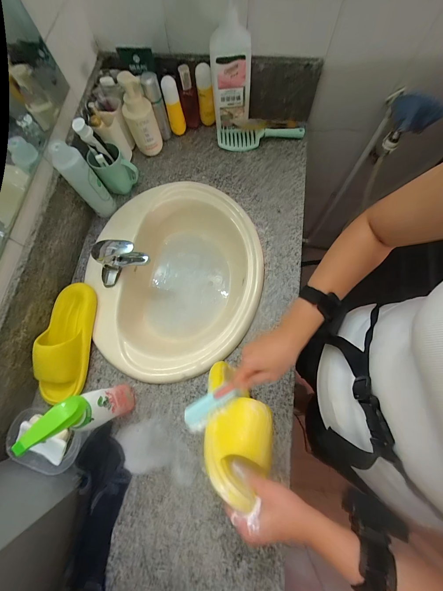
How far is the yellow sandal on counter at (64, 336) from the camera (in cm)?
55.6
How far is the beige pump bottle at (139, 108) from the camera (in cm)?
67.4
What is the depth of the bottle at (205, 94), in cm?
71.2
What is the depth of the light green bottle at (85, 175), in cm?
61.1
